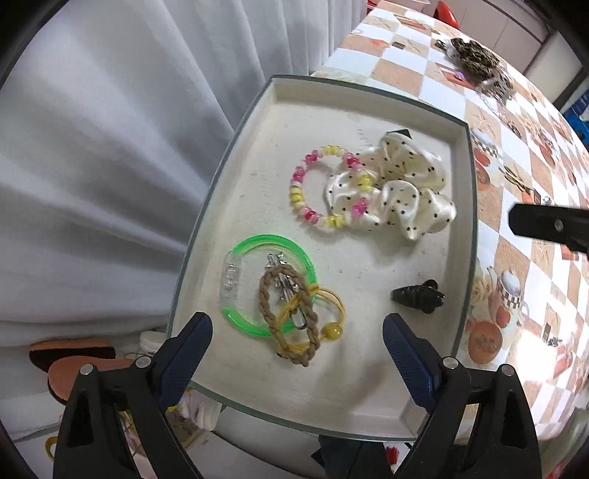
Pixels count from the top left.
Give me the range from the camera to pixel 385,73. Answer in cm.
About 21.3 centimeters.

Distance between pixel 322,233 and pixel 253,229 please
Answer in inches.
About 2.3 inches.

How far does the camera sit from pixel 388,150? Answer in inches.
About 5.8 inches.

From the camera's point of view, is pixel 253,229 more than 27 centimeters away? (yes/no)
No.

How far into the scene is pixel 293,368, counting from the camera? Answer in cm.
About 16.4 centimeters.

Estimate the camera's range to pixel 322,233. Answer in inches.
About 7.1 inches.

